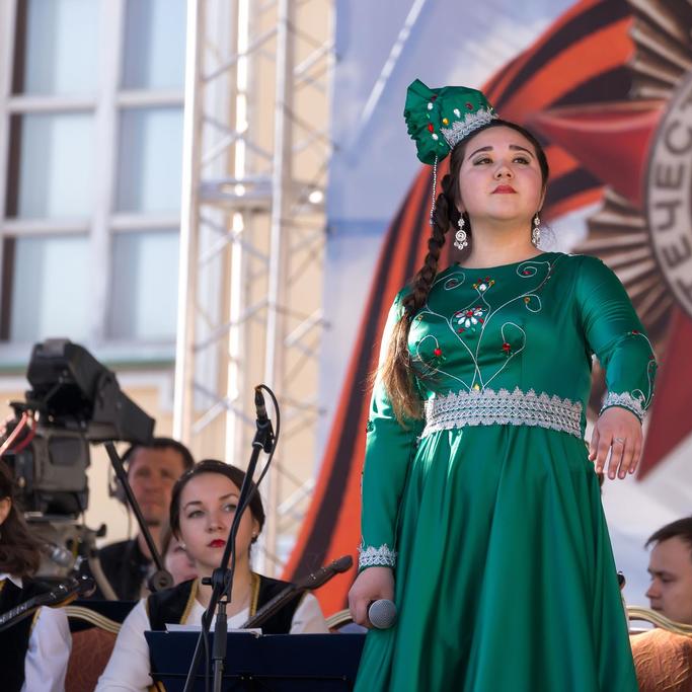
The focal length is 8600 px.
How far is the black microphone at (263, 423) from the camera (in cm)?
1680.0
